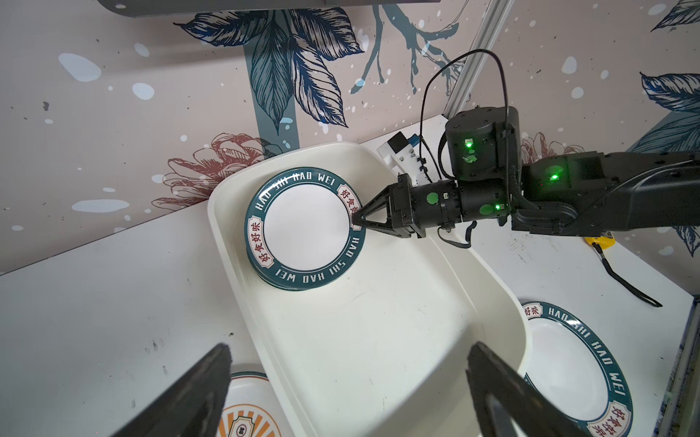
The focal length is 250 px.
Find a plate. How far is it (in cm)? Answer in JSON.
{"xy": [304, 241], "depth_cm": 41.2}
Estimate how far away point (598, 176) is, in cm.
23.8
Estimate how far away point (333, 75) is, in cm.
51.7
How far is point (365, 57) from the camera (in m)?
0.536
